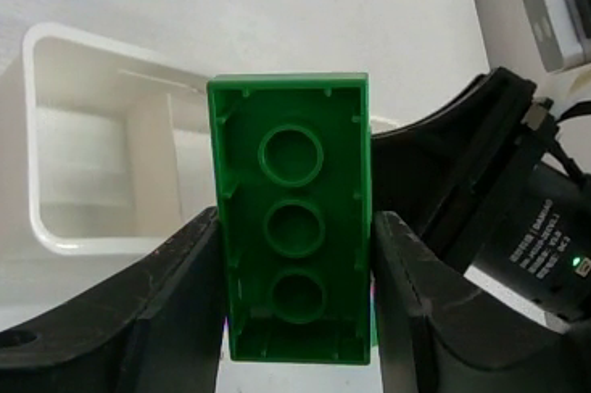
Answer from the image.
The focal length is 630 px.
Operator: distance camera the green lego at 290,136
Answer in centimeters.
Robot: 13.0 cm
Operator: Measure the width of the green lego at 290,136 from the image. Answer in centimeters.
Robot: 3.1 cm
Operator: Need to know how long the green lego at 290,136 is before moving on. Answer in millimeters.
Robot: 62 mm
